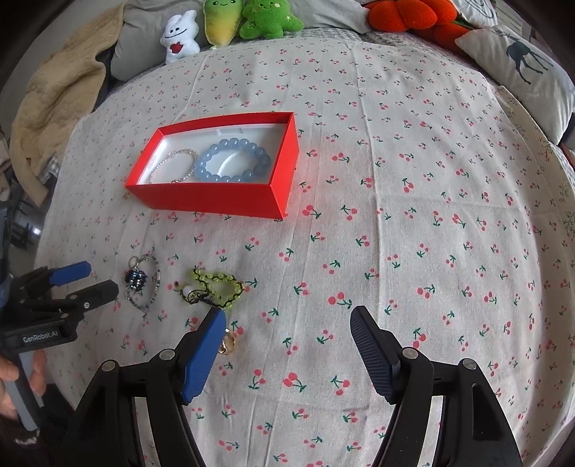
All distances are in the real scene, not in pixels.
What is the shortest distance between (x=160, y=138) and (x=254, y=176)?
0.163 metres

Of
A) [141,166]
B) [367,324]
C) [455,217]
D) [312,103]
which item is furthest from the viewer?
[312,103]

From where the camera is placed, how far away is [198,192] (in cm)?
18.3

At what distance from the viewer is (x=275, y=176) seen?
16.5cm

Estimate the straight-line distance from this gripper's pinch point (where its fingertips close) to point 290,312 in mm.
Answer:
47

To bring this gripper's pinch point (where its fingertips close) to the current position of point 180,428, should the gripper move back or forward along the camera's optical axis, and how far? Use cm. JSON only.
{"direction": "back", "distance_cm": 8.9}

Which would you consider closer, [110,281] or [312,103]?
[110,281]

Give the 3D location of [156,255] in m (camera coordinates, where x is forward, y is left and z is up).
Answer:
(0.214, 0.146, -0.003)

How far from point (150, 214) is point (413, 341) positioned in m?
0.319

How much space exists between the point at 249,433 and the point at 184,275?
0.521ft

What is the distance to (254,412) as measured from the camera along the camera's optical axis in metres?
0.143

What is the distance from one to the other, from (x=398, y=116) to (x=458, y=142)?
9.4cm

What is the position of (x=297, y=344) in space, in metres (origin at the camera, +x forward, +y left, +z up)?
(0.166, -0.007, -0.073)

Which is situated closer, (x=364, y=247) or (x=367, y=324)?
(x=367, y=324)

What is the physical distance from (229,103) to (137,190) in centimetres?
19.4

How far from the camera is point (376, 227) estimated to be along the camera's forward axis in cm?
18.9

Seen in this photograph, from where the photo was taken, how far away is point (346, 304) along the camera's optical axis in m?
0.171

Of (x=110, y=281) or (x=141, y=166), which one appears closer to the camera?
(x=110, y=281)

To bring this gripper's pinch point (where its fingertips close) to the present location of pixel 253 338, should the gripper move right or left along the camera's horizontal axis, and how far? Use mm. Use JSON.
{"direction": "left", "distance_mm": 30}

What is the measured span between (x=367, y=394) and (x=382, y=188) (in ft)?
0.629

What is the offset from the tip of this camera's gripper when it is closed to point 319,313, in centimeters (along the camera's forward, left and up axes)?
(4.3, -2.3, -1.2)

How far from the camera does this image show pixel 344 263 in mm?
184

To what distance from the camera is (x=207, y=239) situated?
8.26 inches

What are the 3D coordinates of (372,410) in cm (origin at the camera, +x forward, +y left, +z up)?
(13.5, -6.7, -12.6)

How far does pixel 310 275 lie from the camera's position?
18.4cm

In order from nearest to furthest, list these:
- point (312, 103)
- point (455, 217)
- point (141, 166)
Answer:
point (455, 217)
point (141, 166)
point (312, 103)

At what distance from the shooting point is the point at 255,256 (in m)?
0.196
